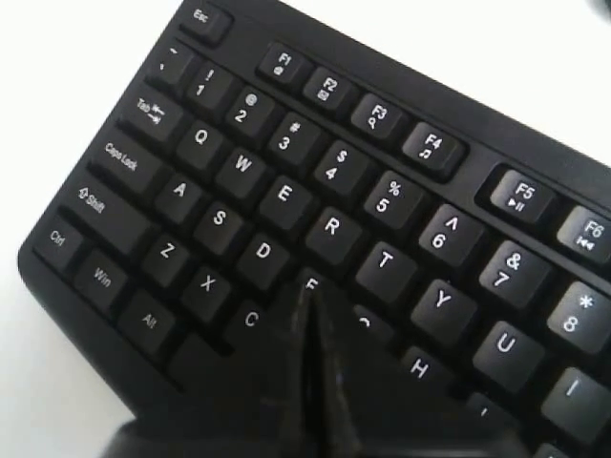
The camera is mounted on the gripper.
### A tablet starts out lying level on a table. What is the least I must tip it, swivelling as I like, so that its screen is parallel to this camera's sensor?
About 18 degrees

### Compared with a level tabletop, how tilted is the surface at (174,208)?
About 1 degree

